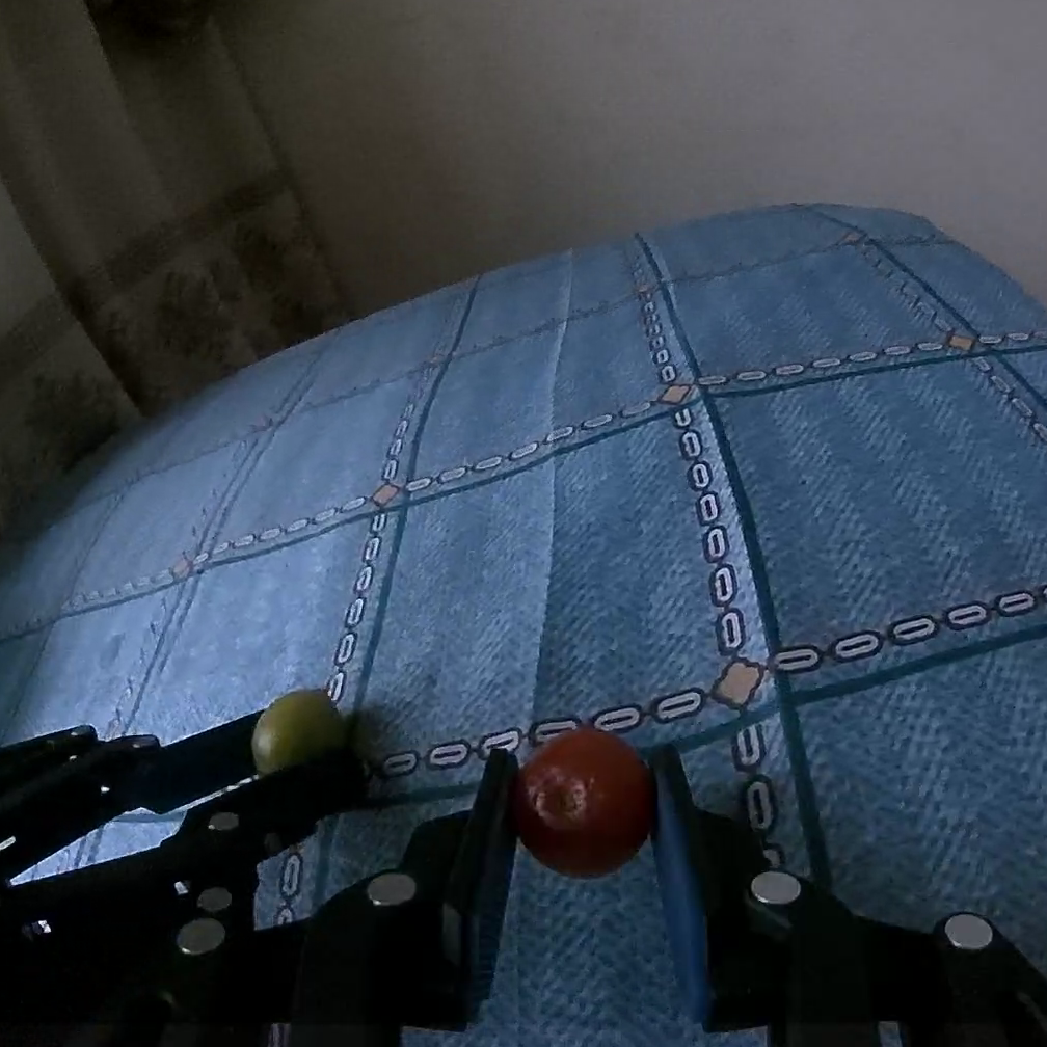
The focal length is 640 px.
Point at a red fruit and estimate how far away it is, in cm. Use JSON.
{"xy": [583, 803], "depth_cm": 10.7}
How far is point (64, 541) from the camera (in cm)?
35.9
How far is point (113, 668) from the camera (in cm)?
24.5
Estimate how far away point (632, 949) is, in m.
0.120
